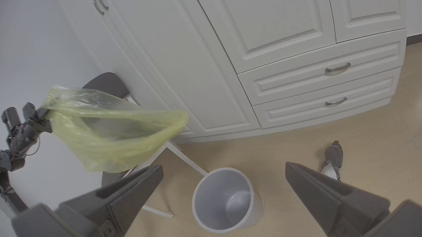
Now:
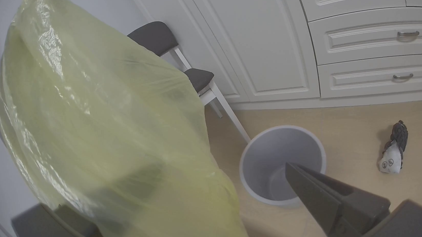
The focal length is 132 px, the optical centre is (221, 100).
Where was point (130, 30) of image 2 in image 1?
[86, 81]
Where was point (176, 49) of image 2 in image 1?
[129, 97]
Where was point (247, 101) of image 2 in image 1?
[200, 136]
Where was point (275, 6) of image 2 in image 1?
[206, 63]
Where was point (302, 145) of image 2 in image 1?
[241, 180]
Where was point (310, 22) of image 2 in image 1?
[239, 74]
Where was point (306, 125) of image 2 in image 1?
[252, 153]
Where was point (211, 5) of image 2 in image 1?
[153, 61]
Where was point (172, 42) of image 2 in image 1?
[124, 91]
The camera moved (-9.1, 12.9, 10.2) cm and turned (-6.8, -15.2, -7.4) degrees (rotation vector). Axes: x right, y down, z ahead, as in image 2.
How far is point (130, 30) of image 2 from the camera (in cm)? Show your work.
Same point in image 1: (86, 81)
Lens distortion: too large to triangulate
Depth by eye ≈ 69.9 cm
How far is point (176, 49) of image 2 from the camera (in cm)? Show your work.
Same point in image 1: (129, 97)
Lens distortion: too large to triangulate
Depth by eye ≈ 73.4 cm
